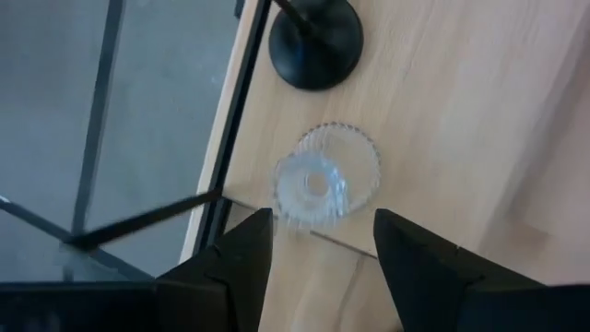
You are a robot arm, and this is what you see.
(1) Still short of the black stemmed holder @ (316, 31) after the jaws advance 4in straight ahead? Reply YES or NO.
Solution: YES.
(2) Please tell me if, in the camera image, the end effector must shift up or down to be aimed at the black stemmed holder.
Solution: Up.
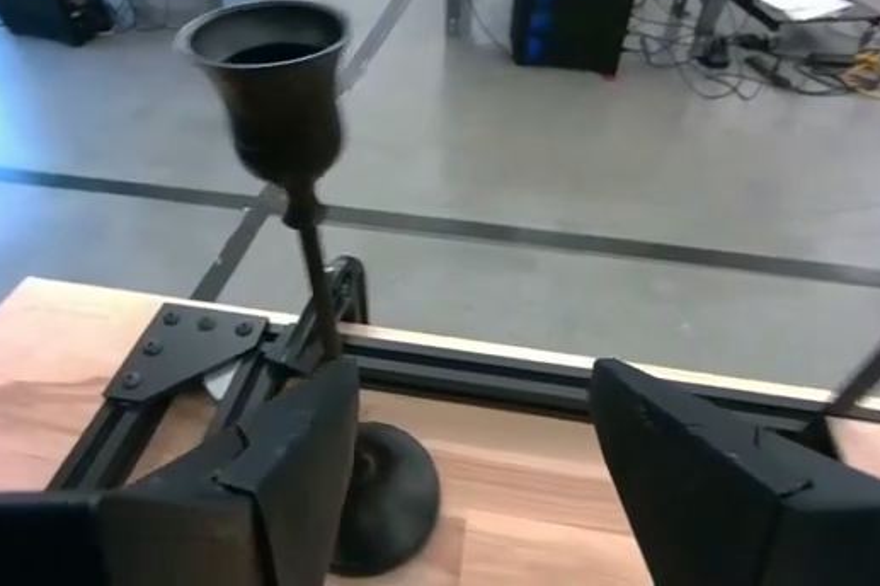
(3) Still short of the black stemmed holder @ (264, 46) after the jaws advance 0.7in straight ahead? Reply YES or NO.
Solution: YES.
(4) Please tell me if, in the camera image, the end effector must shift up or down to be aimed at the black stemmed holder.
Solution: Up.
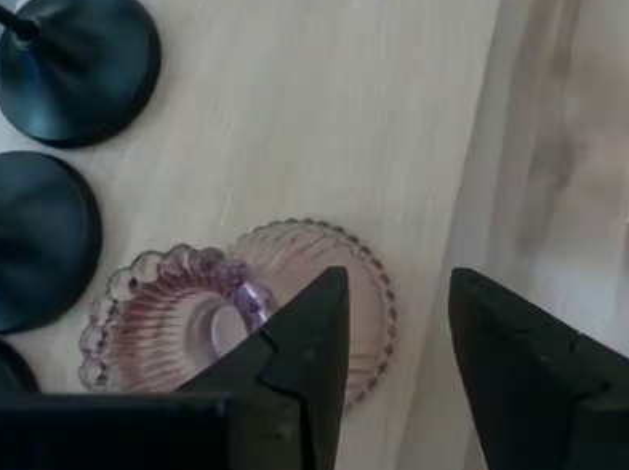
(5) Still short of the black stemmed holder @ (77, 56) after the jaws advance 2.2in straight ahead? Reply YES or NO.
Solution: YES.
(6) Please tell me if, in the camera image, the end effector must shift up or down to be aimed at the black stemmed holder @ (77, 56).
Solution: Up.
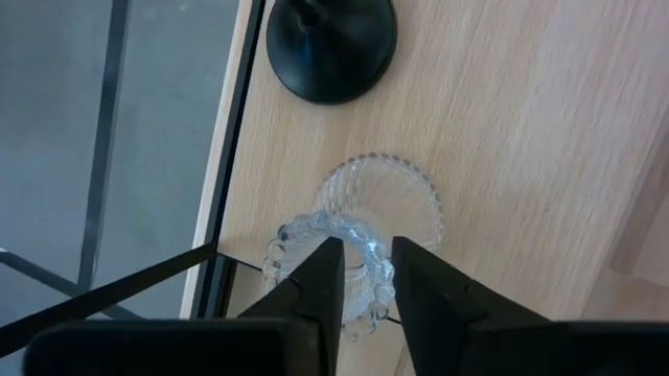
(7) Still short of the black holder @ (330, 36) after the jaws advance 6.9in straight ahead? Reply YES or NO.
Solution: NO.
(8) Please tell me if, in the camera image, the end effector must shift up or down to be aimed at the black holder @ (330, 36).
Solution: Up.
